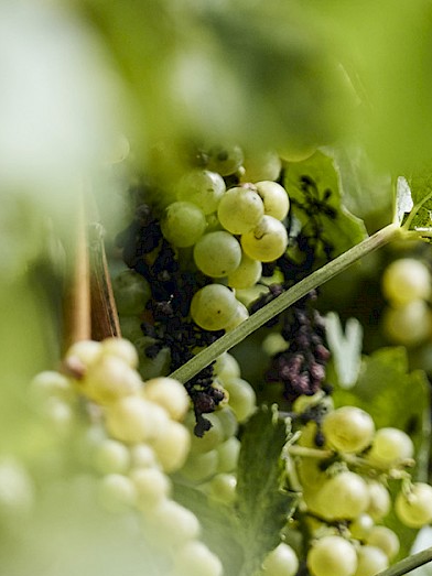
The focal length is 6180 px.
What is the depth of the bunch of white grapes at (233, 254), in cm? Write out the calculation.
Opposite edges: (224, 155), (224, 332)
True span ≈ 5.4 cm
Span in the image = 332 - 155 = 177 px
Depth = focal length * true span / span in the image = 6180 * 5.4 / 177 = 188.5 cm
